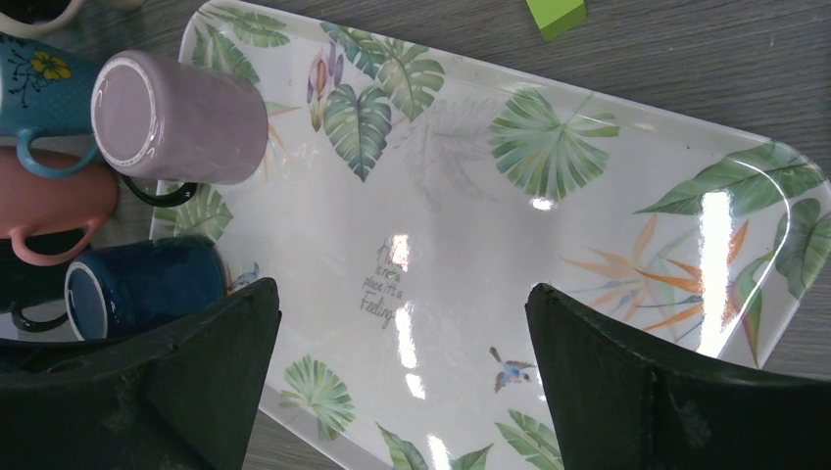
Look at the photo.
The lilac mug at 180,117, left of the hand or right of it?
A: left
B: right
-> A
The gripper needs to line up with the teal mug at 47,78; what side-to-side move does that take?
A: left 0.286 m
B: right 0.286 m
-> A
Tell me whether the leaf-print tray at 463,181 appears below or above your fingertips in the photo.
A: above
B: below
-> A
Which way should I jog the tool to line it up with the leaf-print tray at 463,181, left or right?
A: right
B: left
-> A
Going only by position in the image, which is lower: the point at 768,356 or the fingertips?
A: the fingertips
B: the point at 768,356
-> B
